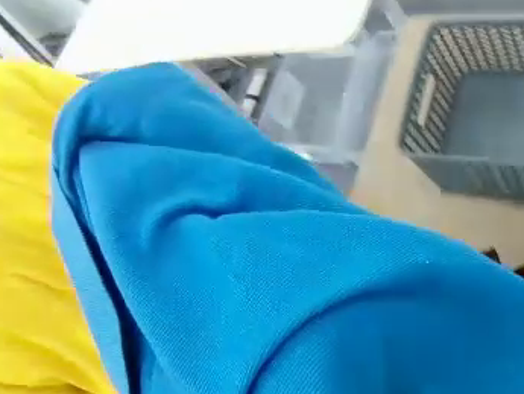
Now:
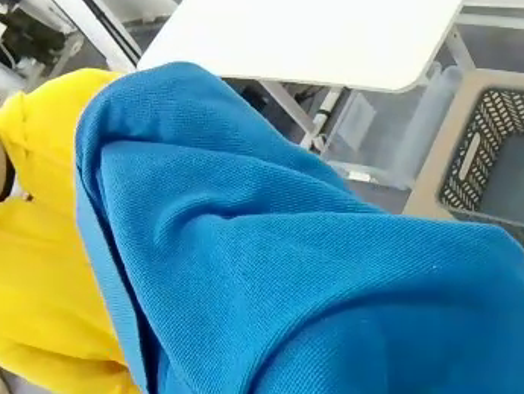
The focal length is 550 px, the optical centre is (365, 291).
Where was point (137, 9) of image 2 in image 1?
[50, 22]
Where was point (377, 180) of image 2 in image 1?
[318, 158]
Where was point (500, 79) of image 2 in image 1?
[446, 17]
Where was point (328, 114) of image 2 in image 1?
[257, 99]
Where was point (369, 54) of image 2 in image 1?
[298, 16]
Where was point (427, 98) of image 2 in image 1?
[358, 68]
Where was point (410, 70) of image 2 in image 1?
[348, 23]
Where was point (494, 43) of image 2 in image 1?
[423, 0]
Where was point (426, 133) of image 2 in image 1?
[361, 102]
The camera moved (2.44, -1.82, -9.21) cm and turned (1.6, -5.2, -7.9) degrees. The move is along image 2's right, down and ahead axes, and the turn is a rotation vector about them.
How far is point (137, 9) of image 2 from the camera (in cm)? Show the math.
In image 1: (50, 22)
Lens distortion: too large to triangulate
Estimated depth ≈ 329.7 cm
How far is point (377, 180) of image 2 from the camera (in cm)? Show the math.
In image 1: (318, 158)
Lens distortion: small
Without the rotation = (318, 158) rotated by (-1.6, 5.2, 7.9) degrees = (386, 173)
Shift in x = 386 - 377 = 9 px, too small to triangulate
Estimated depth ≈ 206.1 cm
